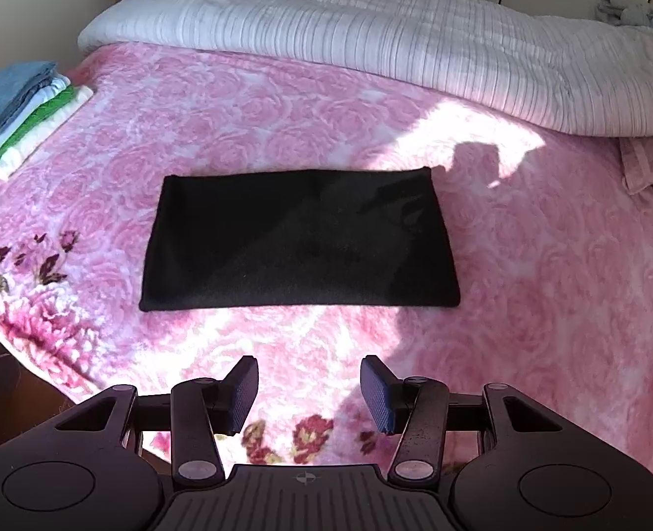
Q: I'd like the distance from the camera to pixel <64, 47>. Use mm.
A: 1291mm
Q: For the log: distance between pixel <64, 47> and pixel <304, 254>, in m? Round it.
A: 1.89m
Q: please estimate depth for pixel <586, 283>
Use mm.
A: 504mm
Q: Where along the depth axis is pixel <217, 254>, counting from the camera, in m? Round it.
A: 0.48m
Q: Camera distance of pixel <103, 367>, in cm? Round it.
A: 40cm
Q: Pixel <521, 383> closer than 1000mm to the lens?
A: yes
